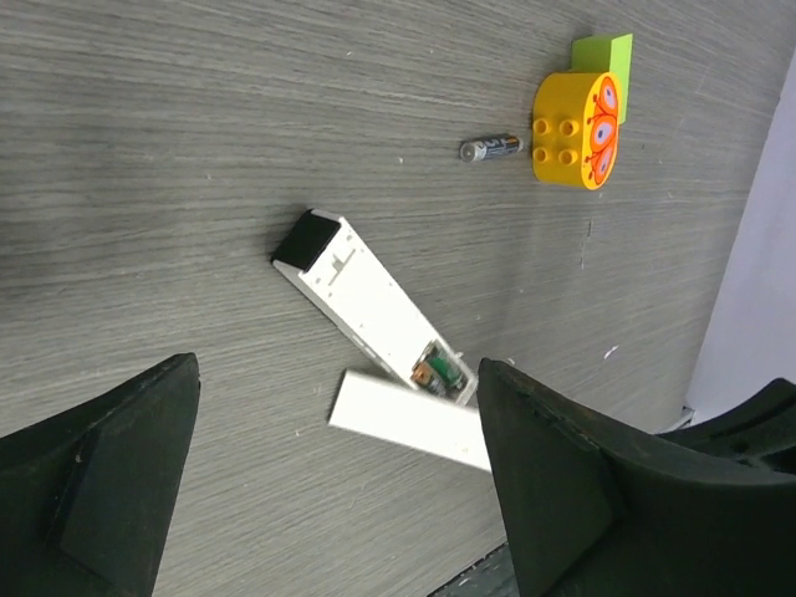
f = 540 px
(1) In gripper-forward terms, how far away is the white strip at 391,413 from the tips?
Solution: 48 mm
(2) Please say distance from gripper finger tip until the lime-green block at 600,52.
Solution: 264 mm
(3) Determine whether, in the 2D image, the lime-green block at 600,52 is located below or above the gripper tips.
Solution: Above
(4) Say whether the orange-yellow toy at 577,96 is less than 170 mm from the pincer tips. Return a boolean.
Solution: False
